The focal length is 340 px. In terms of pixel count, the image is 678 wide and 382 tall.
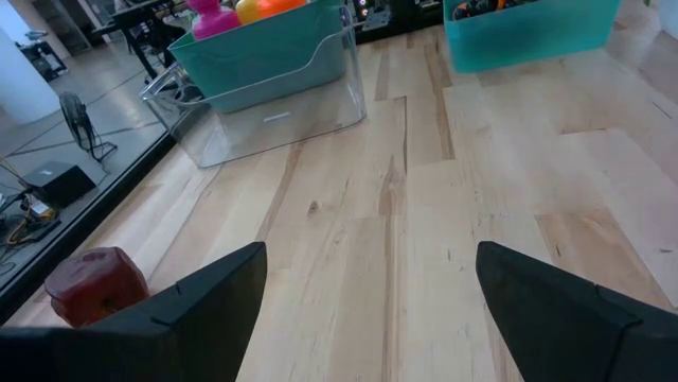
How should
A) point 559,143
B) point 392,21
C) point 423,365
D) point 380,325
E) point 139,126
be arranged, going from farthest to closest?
point 139,126 → point 392,21 → point 559,143 → point 380,325 → point 423,365

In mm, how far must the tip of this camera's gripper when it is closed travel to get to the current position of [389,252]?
140

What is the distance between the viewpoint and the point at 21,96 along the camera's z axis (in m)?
4.744

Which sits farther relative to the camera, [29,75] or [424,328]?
[29,75]

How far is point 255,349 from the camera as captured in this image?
8.46 inches

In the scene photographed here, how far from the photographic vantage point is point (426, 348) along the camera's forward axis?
7.32 inches

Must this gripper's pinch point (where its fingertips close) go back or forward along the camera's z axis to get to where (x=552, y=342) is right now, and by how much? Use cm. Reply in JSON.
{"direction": "back", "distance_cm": 3.5}

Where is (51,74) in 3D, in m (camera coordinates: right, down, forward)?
(-4.429, -1.818, 5.176)

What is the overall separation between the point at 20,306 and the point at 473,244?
0.407 meters

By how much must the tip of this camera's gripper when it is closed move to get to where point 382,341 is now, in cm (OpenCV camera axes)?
(1.3, 6.5, 8.6)

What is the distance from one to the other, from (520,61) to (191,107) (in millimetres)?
396

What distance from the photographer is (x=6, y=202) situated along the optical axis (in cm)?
283.3

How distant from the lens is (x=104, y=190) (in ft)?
1.429

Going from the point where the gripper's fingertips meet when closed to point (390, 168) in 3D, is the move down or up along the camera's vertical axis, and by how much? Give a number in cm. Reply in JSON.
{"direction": "up", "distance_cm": 4.4}

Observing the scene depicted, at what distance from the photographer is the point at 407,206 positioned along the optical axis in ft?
0.912

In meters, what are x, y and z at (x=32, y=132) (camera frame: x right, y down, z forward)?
(-4.260, -0.854, 4.673)

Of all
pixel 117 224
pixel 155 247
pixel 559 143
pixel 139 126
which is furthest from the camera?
pixel 139 126

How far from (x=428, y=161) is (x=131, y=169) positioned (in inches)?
15.72

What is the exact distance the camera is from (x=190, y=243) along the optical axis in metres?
0.321

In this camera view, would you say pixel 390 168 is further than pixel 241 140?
No

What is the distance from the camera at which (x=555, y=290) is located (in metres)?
0.073

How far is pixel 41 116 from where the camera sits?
4945 millimetres

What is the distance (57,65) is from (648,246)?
703.4cm

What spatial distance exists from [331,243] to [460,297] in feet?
0.346

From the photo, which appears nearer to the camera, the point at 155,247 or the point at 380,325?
the point at 380,325

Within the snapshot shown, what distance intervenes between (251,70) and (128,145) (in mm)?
3454

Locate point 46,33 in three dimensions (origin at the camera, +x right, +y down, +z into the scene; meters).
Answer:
(-4.328, -2.349, 4.975)
